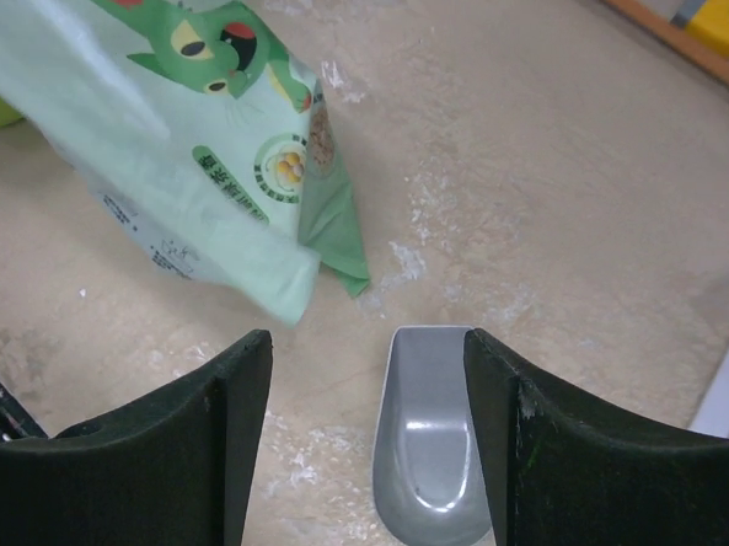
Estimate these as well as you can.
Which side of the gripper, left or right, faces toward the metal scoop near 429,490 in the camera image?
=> Right.
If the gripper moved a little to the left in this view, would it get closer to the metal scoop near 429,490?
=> No.
